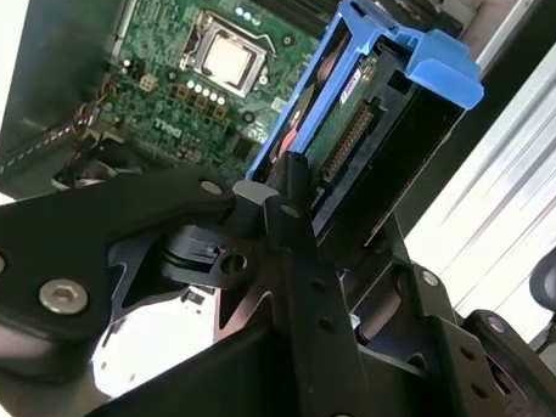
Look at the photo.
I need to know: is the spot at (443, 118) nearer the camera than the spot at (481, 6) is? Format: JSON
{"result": true}
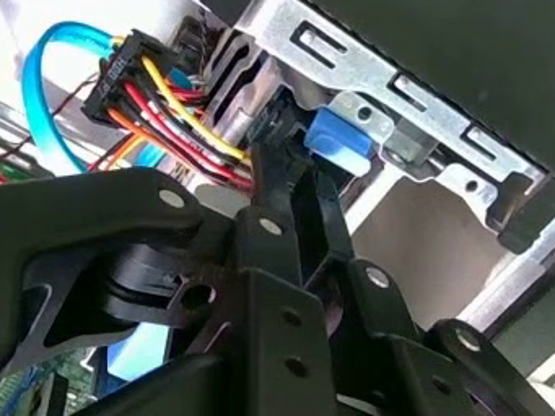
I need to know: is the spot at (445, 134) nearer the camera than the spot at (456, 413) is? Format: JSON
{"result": false}
